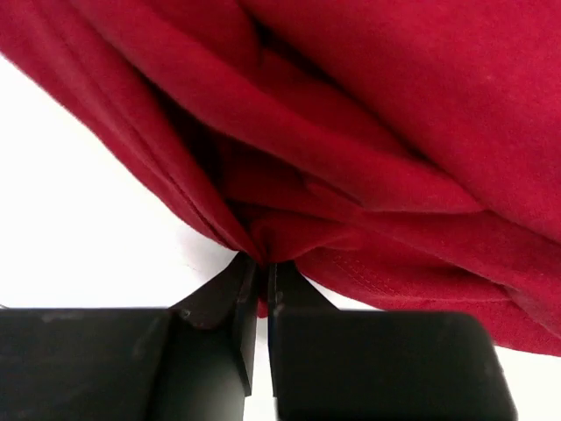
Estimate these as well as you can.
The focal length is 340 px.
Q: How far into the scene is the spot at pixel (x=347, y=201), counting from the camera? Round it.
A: Depth: 4 in.
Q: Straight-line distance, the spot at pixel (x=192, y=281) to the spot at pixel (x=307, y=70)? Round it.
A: Roughly 4 in.
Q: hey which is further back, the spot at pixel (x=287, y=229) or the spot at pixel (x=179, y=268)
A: The more distant is the spot at pixel (x=179, y=268).
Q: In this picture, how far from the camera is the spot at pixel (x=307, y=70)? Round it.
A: Estimated at 4 in.
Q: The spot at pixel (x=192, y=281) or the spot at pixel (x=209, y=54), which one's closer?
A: The spot at pixel (x=209, y=54), I think.
